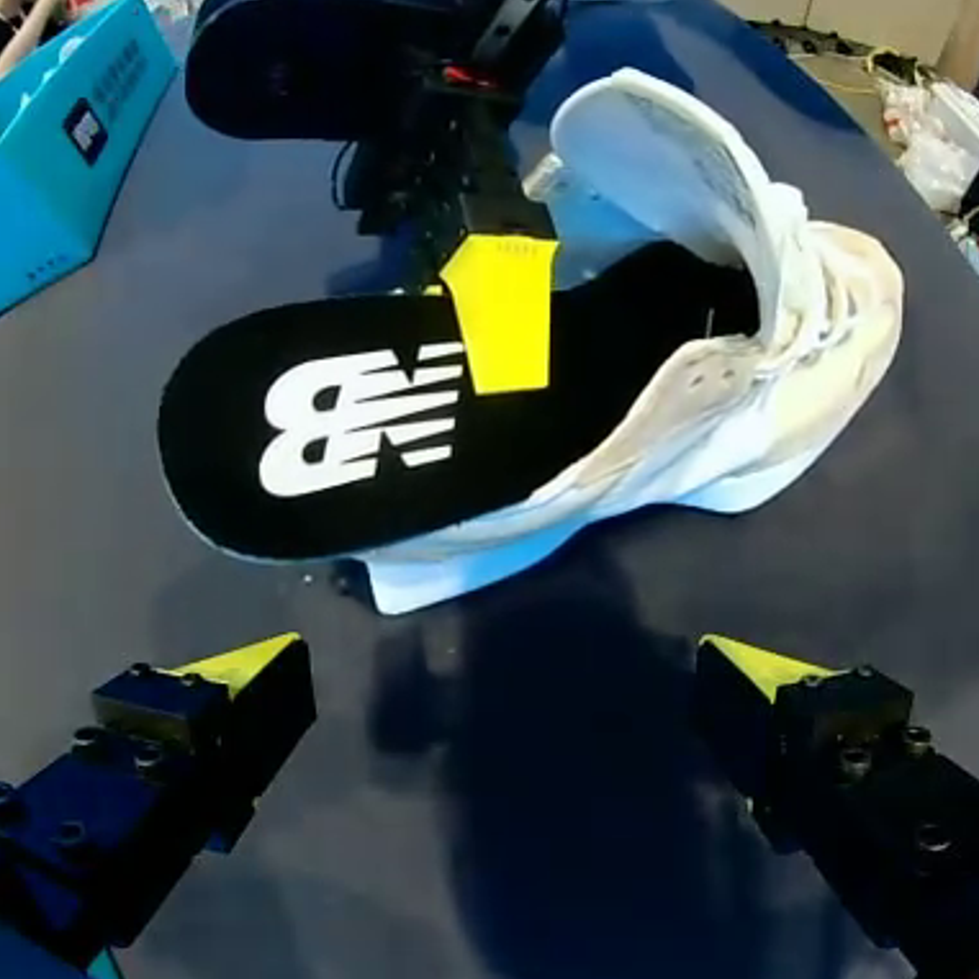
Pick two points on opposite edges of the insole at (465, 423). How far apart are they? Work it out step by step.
Physical span ≈ 5.5 cm
Edge pixels: (445, 300), (480, 513)
Span in pixels = √((480 - 445)² + (513 - 300)²) = 216 px
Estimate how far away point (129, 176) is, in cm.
37.5
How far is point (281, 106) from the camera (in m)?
0.144
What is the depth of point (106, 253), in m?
0.331
